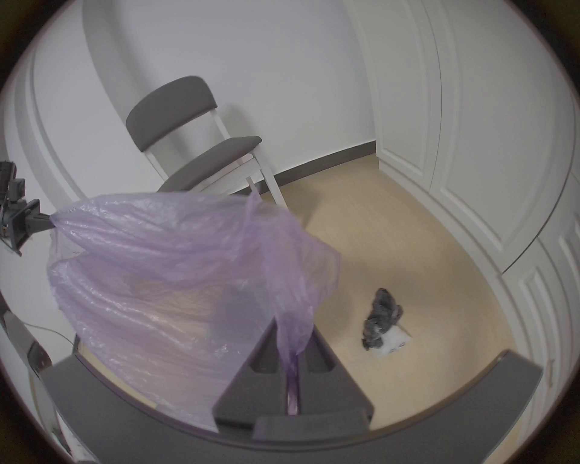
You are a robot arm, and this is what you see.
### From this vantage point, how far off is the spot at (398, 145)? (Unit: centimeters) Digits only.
54.7

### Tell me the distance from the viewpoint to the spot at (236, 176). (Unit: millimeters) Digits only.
412

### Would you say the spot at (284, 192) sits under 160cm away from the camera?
yes

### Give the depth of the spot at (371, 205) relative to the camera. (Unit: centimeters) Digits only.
66.6

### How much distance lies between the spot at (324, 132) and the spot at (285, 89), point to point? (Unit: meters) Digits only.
0.336

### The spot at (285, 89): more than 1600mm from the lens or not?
no

